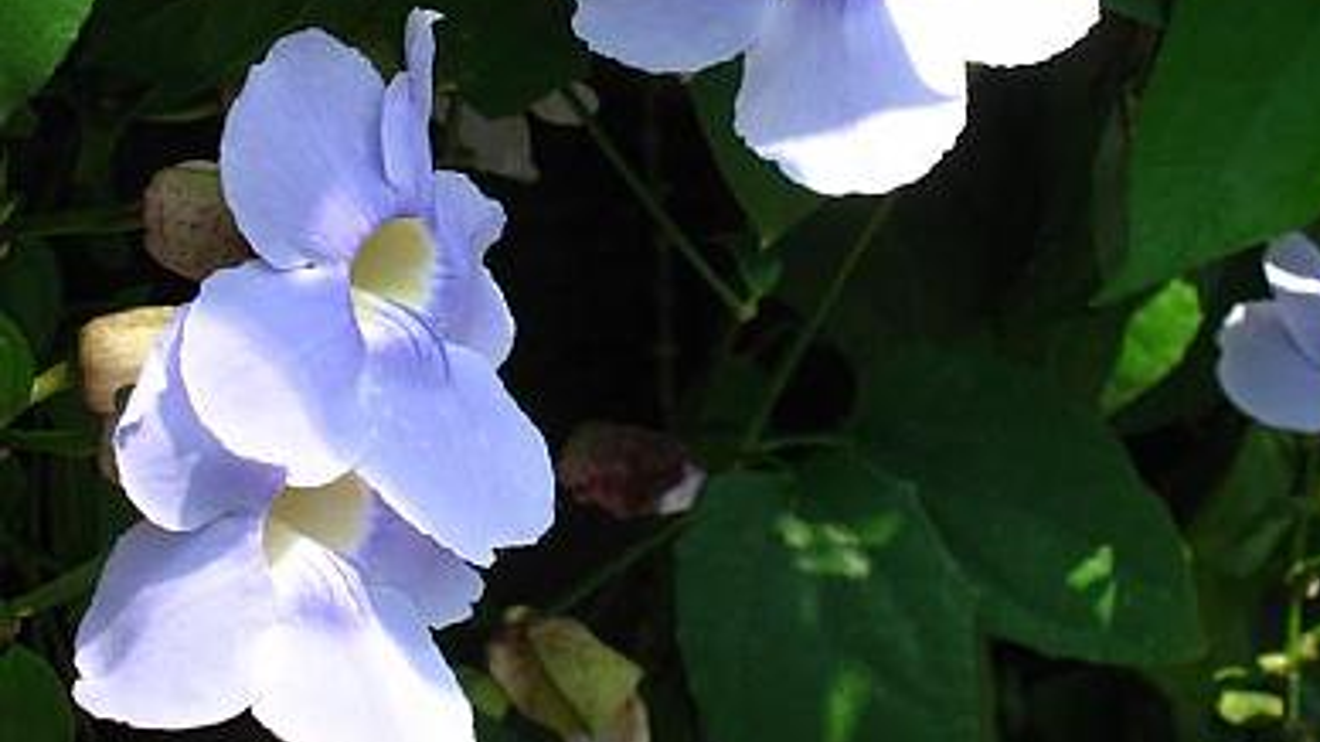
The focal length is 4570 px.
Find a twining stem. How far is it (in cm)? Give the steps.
Location: (814, 325)
Endpoints: (743, 447), (889, 195)
Span in the image = √((889 - 743)² + (447 - 195)²) = 291 px
Physical span ≈ 5.1 cm
Depth = focal length · physical span / span in the image = 4570 · 5.1 / 291 = 80.1 cm
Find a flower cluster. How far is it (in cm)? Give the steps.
Location: (321, 440)
Endpoints: (287, 740), (416, 11)
Span in the image = √((416 - 287)² + (740 - 11)²) = 740 px
Physical span ≈ 9.7 cm
Depth = focal length · physical span / span in the image = 4570 · 9.7 / 740 = 59.9 cm
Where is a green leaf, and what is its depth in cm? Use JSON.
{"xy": [1274, 73], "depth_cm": 74.6}
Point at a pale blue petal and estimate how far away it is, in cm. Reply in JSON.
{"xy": [358, 679], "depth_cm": 60.0}
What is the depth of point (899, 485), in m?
0.772
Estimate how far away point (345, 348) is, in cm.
59.6
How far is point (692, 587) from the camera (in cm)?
74.7
